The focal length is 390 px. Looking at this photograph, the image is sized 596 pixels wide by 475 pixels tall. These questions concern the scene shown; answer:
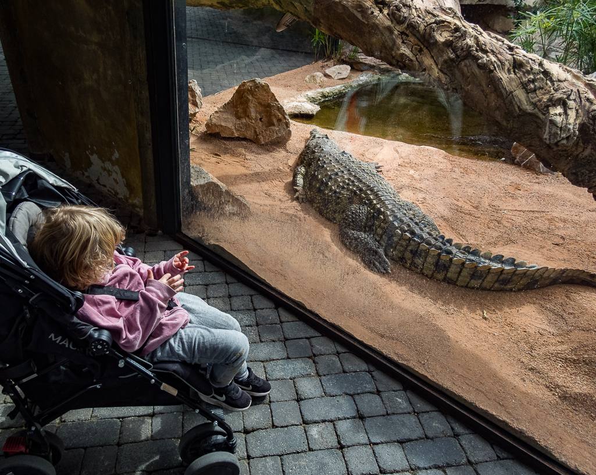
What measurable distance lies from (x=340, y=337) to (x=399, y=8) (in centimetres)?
206

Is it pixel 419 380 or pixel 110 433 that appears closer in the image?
pixel 110 433

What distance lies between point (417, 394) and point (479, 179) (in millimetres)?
1408

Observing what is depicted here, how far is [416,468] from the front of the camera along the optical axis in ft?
7.06

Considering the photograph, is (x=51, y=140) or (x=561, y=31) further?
(x=51, y=140)

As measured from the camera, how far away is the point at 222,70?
10.4 ft

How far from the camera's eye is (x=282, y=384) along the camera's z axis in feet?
8.27

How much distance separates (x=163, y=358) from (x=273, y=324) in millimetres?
1242

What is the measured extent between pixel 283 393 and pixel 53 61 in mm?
3431

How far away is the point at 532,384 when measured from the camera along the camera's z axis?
7.27 ft

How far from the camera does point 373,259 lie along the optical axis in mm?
2984

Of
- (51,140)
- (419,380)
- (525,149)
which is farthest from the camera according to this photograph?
(51,140)

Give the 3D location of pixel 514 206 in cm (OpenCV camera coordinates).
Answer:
(120, -17, 220)

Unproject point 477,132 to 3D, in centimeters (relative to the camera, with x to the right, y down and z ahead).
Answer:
(91, -53, 200)

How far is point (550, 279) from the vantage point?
2.14 meters

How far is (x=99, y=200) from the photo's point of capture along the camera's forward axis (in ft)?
12.9

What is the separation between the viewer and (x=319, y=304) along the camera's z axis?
2.98 metres

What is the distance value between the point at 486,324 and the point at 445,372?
411 mm

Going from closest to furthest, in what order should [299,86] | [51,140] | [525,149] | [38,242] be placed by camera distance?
[38,242] < [525,149] < [299,86] < [51,140]

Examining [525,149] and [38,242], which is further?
[525,149]

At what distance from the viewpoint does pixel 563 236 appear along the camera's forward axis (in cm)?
201

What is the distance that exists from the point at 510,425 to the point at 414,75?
204 cm

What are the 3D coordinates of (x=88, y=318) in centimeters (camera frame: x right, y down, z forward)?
(-81, 31, 153)
